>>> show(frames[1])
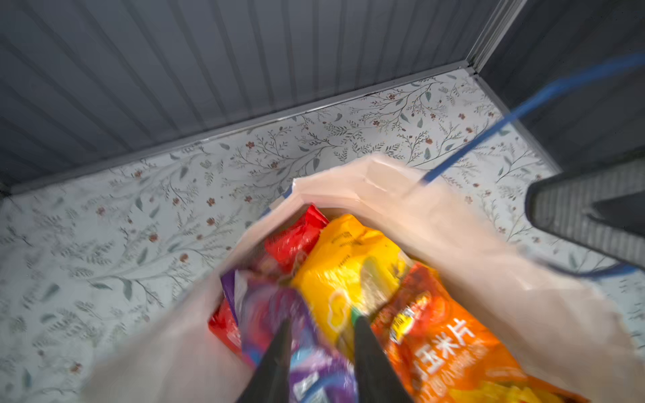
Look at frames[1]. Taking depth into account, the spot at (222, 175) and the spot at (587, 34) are 779 mm apart.
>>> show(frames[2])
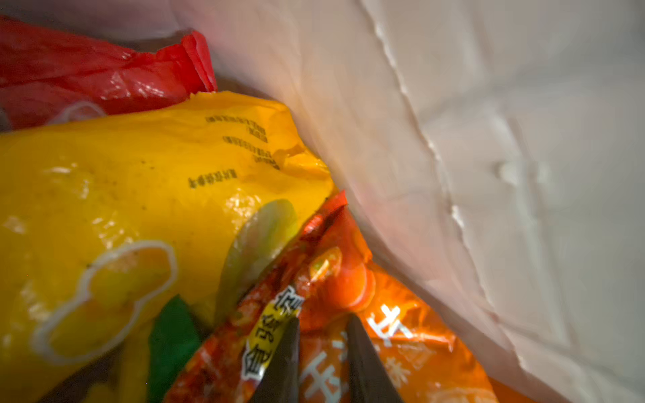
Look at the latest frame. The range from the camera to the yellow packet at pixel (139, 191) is 68 mm.
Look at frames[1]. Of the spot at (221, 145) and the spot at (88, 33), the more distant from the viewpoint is the spot at (221, 145).
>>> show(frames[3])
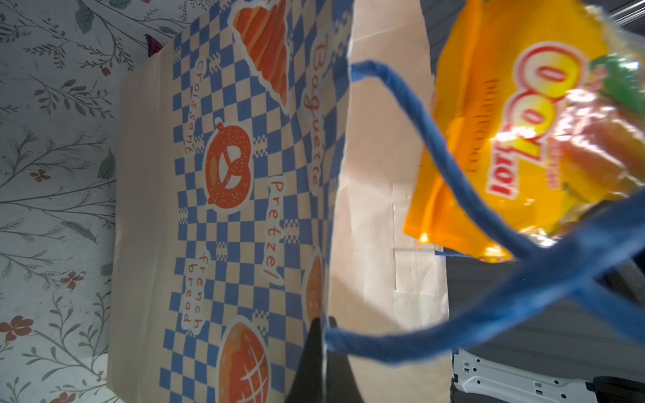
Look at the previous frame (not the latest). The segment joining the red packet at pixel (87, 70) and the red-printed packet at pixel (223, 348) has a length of 126 mm.
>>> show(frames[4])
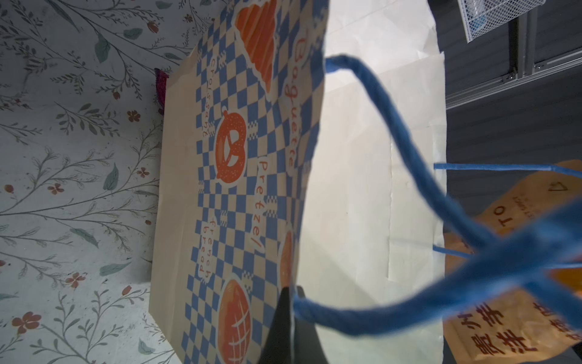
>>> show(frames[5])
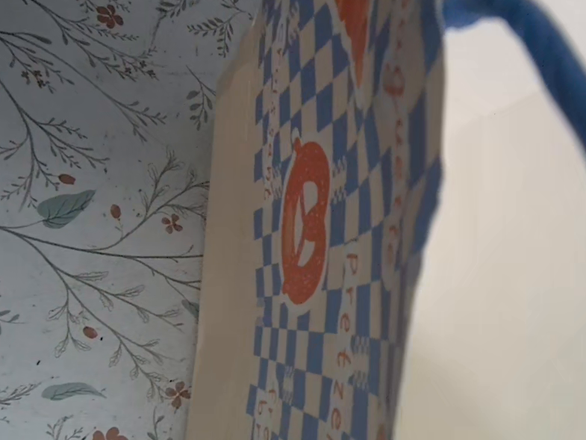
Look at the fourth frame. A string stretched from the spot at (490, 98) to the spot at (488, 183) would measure 283 mm.
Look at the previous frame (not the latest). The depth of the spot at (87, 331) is 244 mm.
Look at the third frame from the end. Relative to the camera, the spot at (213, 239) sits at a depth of 166 mm.
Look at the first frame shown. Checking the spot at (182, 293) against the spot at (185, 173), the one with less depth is the spot at (182, 293).
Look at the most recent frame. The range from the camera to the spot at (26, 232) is 331 mm.
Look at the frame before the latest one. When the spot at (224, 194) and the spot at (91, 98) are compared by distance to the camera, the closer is the spot at (224, 194).
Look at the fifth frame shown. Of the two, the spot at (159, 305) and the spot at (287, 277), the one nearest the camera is the spot at (287, 277).
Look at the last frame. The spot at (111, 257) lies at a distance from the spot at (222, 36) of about 163 mm.
